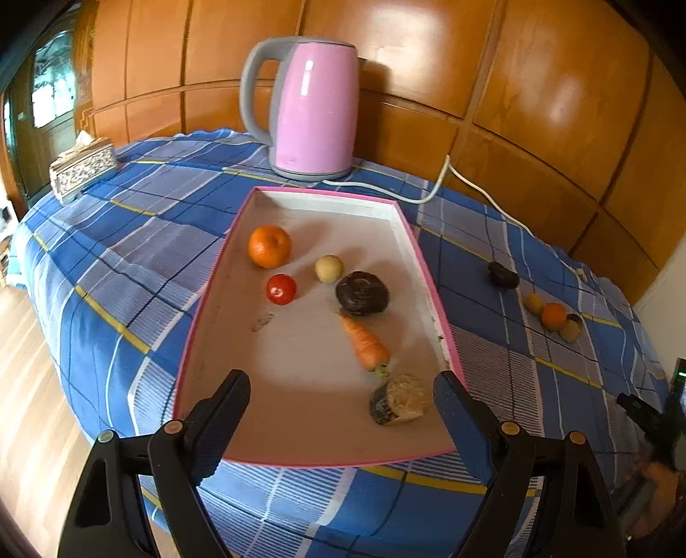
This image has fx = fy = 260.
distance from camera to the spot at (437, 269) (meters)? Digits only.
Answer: 0.299
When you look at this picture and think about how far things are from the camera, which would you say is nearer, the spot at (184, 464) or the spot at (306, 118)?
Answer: spot at (184, 464)
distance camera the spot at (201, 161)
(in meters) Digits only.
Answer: 0.425
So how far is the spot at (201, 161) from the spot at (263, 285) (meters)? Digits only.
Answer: 0.392
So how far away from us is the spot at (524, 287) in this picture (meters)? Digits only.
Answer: 0.325
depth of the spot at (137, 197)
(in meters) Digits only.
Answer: 0.322
